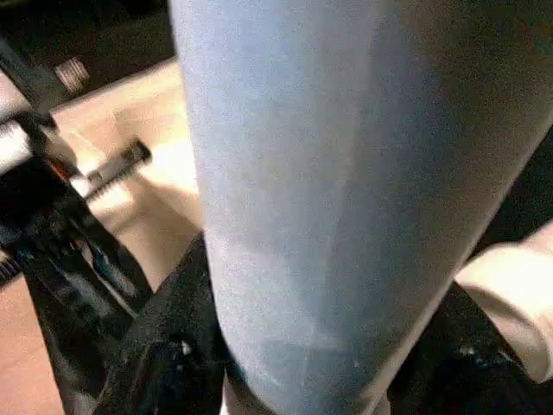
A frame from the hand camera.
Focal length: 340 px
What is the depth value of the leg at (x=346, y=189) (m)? The leg at (x=346, y=189) sits about 0.042 metres away.
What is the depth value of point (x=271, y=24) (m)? Point (x=271, y=24) sits about 0.035 metres away.
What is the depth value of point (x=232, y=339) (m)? Point (x=232, y=339) sits about 0.073 metres away.
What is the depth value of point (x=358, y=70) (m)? Point (x=358, y=70) sits about 0.035 metres away.
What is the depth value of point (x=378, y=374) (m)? Point (x=378, y=374) sits about 0.071 metres away.
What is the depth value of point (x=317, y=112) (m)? Point (x=317, y=112) sits about 0.038 metres away.
